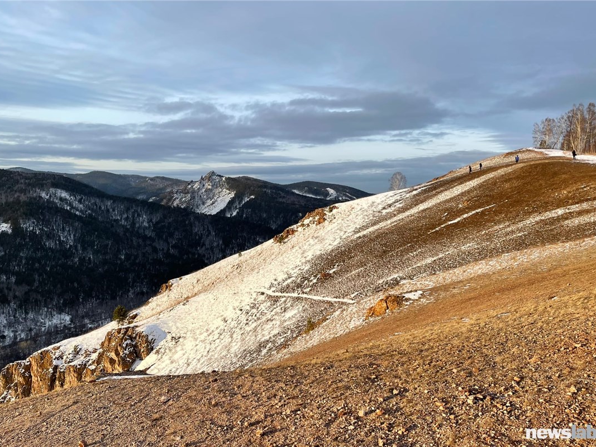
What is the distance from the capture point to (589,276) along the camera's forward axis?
16138mm

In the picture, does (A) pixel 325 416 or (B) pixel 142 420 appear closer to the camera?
(A) pixel 325 416

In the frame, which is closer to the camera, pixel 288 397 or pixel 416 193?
pixel 288 397

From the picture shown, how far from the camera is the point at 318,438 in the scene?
8.05m

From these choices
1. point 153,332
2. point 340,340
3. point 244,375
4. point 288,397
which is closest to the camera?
point 288,397

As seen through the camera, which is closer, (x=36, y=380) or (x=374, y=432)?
(x=374, y=432)

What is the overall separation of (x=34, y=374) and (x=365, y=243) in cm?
4527

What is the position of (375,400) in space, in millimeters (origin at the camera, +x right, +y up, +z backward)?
(2094, -4799, -9149)

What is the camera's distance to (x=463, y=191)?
5039 cm

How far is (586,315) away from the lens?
11601 millimetres

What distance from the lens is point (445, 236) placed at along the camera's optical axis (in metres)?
36.5

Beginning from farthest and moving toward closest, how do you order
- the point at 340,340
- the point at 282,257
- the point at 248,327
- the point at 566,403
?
the point at 282,257 → the point at 248,327 → the point at 340,340 → the point at 566,403

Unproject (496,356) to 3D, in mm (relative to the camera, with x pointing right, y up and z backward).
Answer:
(6123, -4096, -10483)

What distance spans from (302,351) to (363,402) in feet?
42.8

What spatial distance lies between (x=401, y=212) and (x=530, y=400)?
4442cm

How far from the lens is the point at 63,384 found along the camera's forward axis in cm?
4022

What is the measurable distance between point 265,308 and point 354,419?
92.2 ft

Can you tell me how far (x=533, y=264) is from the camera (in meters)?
22.7

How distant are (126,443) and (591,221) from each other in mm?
34880

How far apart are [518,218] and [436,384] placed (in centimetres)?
3156

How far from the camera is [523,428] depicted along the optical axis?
272 inches

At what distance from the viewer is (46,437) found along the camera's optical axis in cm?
1155

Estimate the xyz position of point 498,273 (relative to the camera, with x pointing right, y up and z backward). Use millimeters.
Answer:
(13573, -3402, -23049)
